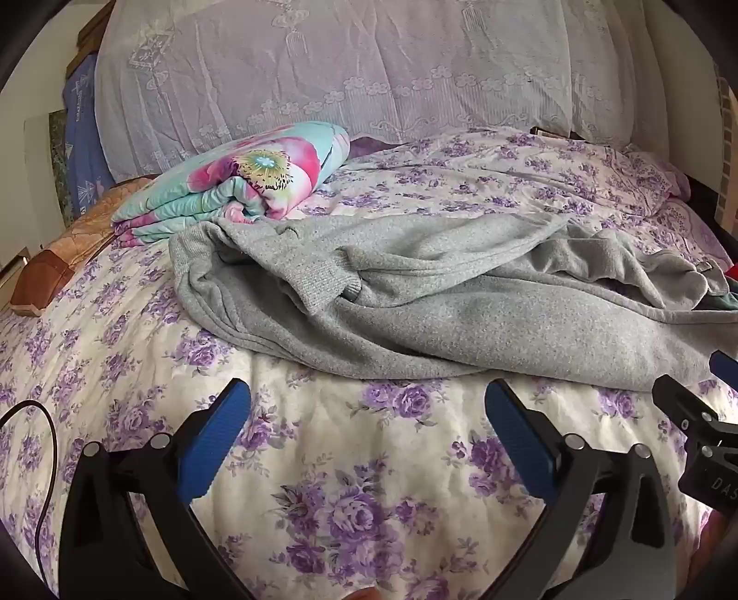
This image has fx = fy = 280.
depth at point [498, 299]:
7.1 inches
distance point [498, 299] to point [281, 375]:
6.2 inches
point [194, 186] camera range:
13.7 inches
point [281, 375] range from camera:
7.3 inches
